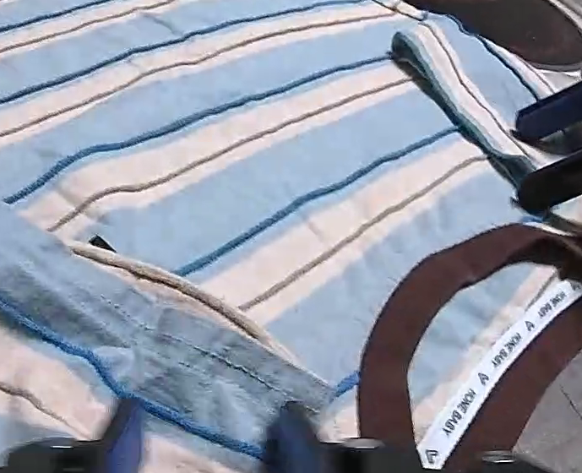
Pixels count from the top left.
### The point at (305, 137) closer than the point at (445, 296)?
No.

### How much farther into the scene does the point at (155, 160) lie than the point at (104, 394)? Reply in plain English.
Around 8.4 centimetres, I think.

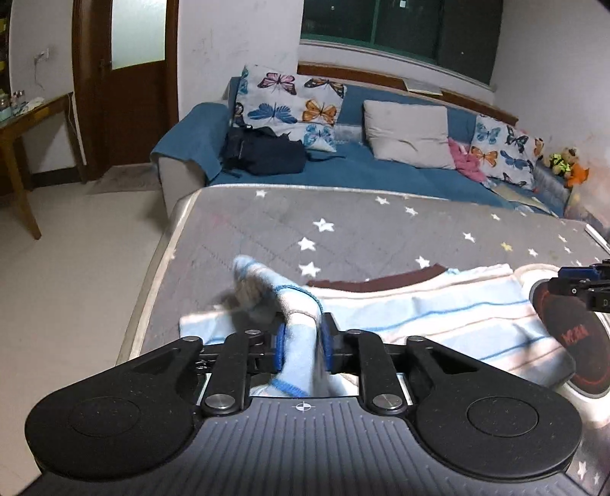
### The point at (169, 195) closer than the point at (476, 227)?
No.

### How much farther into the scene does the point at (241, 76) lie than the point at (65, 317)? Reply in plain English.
Around 47.3 centimetres, I think.

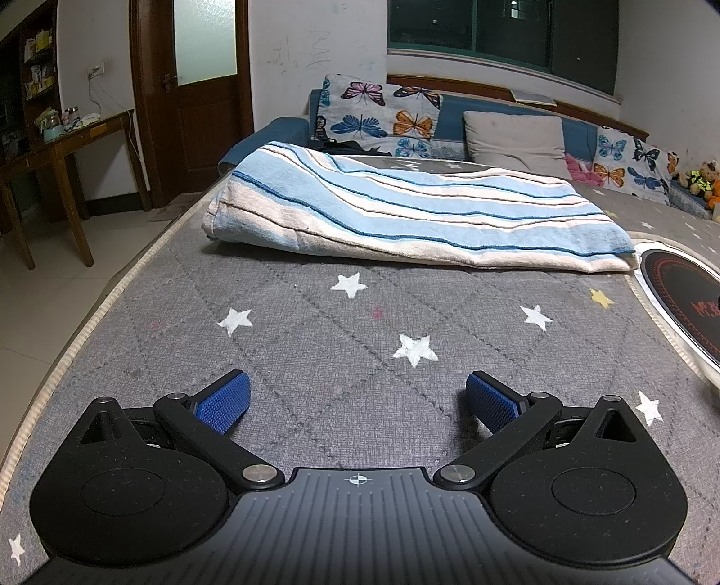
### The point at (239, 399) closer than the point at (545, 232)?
Yes.

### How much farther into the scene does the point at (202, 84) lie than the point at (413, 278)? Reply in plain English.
Around 152.7 centimetres, I think.

